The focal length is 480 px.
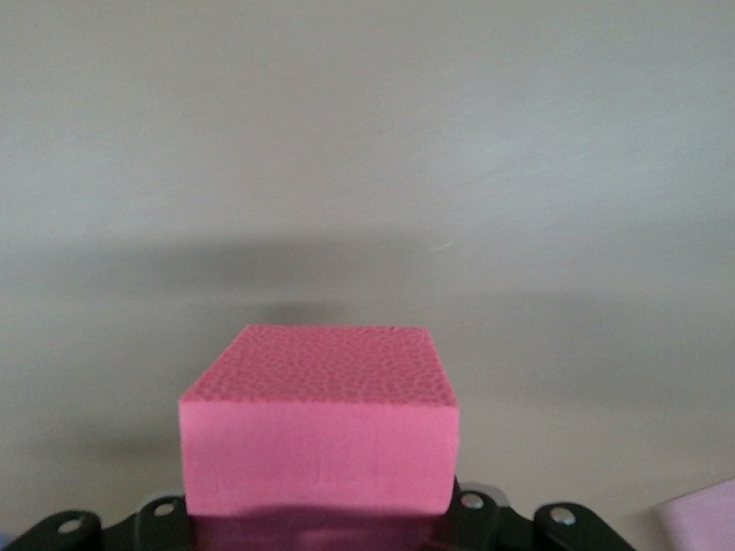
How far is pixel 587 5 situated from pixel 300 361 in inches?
9.98

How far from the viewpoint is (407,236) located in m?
0.280

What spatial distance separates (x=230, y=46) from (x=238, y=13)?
0.019 metres

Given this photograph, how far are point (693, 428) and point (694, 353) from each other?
4.6 cm

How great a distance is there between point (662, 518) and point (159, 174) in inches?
14.52

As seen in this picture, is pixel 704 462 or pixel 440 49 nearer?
pixel 440 49

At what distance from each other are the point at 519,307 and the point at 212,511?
0.713ft

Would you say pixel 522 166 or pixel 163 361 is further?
pixel 163 361

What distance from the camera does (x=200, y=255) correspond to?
28.8cm

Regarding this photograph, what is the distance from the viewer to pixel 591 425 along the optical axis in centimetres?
28.9

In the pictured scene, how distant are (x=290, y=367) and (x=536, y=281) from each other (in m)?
0.197

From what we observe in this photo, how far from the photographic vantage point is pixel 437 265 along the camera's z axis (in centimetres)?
28.1

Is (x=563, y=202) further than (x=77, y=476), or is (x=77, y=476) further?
(x=77, y=476)

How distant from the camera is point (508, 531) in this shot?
0.109 metres

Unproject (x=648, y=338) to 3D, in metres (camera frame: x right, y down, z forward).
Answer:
(0.164, 0.037, 0.280)

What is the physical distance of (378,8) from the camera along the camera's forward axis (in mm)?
264

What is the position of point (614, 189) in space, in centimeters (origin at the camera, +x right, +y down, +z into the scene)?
(13.9, -4.8, 27.0)

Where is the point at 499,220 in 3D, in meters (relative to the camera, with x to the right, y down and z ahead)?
(0.075, -0.031, 0.276)

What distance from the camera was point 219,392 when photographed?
105 millimetres

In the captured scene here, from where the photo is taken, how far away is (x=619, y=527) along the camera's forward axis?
0.296 meters

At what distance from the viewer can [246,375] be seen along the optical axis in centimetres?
11.6
